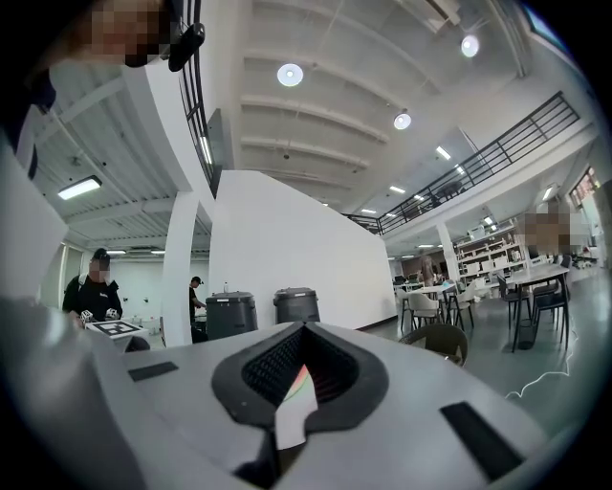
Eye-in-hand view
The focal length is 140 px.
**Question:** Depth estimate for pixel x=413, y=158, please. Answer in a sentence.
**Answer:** From the lens, pixel x=413, y=158 is about 3947 millimetres away.

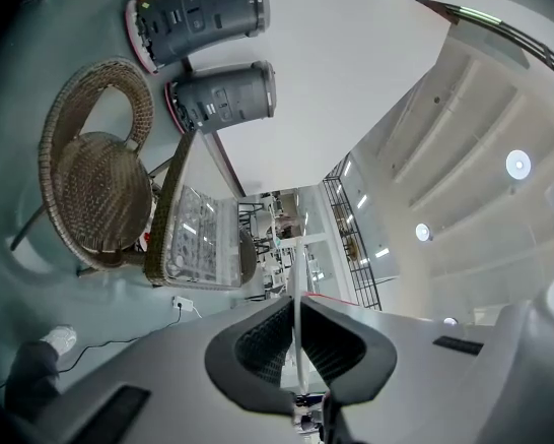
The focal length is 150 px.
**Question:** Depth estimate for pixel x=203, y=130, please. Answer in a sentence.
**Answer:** From the lens, pixel x=203, y=130 is about 1421 millimetres away.

